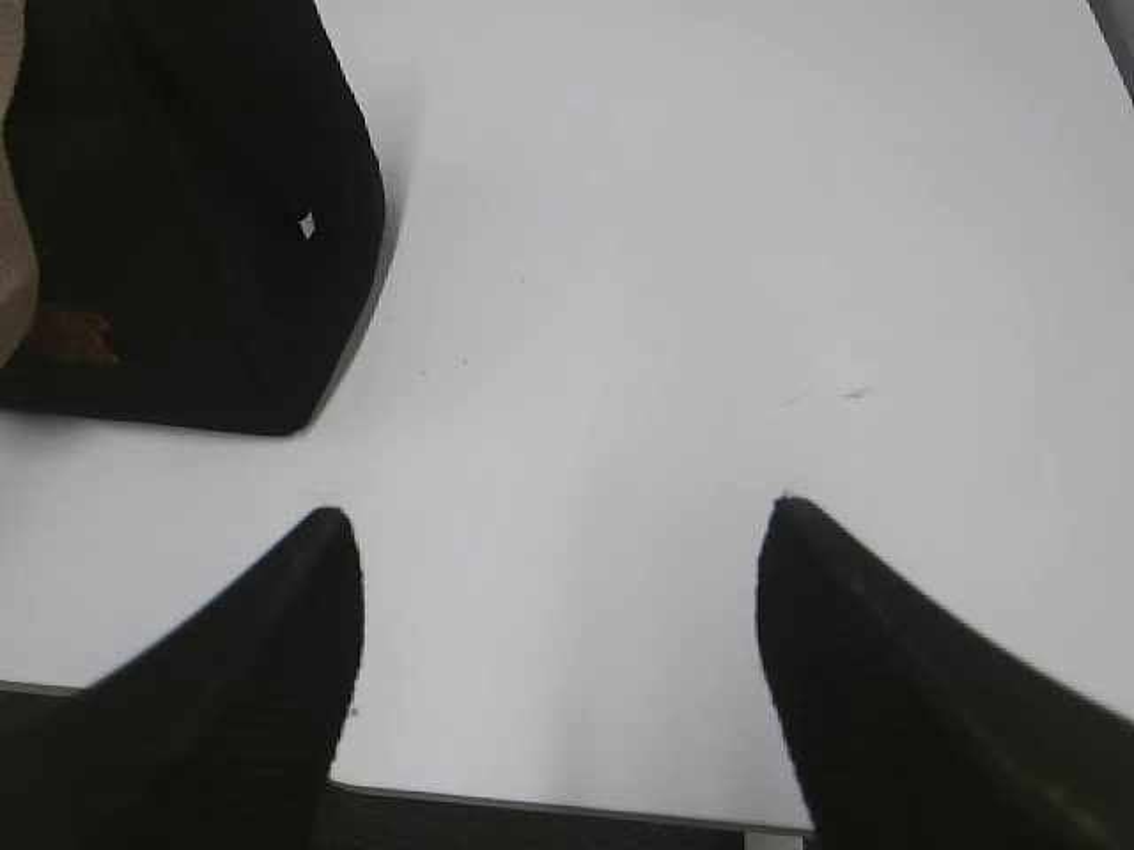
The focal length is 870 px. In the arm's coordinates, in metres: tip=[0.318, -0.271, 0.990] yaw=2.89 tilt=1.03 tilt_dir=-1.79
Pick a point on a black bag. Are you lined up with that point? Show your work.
Black bag: at (195, 231)
Spot straight below the gripper: (590, 833)
Error right in the picture ≈ -0.130 m
Error up in the picture ≈ 0.176 m
Picture right, in the arm's axes = (cos(yaw), sin(yaw)) = (cos(2.89), sin(2.89)) = (-0.969, 0.249)
Picture up, in the arm's axes = (-sin(yaw), cos(yaw)) = (-0.249, -0.969)
Move = error right * picture right + error up * picture up = -0.130 * (-0.969, 0.249) + 0.176 * (-0.249, -0.969) = (0.082, -0.203) m
Goal = tip + move = (0.318, -0.271) + (0.082, -0.203) = (0.400, -0.474) m
Distance to move = sqrt(0.082^2 + (-0.203)^2) = 0.219 m
Lined up (within 0.02 m)? 0.219 >= 0.02, so no
